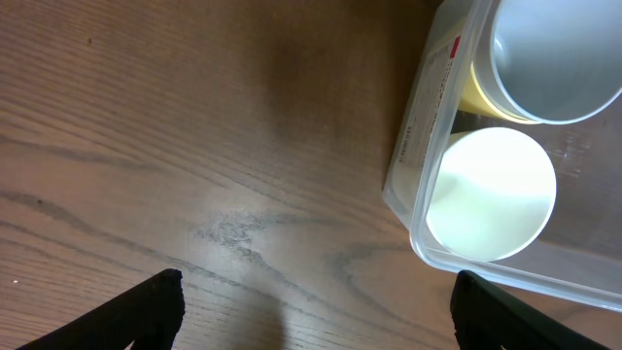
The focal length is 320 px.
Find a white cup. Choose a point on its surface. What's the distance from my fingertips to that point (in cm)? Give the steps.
Where the fingertips would meet: at (309, 287), depth ≈ 9.5 cm
White cup: at (493, 197), depth ≈ 19.7 cm
Ahead = object depth − fingertip depth = 19.7 − 9.5 = 10.2 cm
Right of the fingertips ≈ 11.4 cm
Down from the fingertips ≈ -2.0 cm
Total distance = √(ahead² + right² + down²) = √(10.2² + 11.4² + (-2.0)²) = 15.4 cm
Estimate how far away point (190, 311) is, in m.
0.263
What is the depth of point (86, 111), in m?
0.233
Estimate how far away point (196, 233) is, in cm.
25.3
